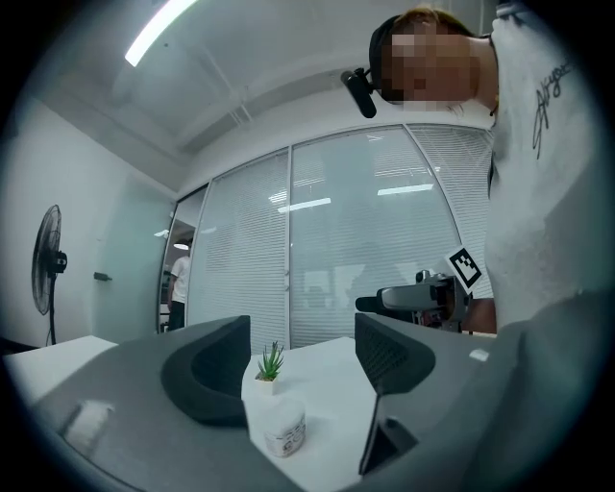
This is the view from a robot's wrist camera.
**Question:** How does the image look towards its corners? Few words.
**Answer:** Dark, with a round fisheye vignette

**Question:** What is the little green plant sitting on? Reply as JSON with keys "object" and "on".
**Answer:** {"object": "green plant", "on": "white table"}

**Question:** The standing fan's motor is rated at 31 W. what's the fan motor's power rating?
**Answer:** The fan's motor is rated at 31 W.

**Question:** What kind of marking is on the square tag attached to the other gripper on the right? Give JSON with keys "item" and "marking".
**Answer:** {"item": "square tag", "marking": "black and white fiducial pattern"}

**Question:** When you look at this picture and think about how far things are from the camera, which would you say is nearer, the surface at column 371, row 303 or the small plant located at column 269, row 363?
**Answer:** surface at column 371, row 303

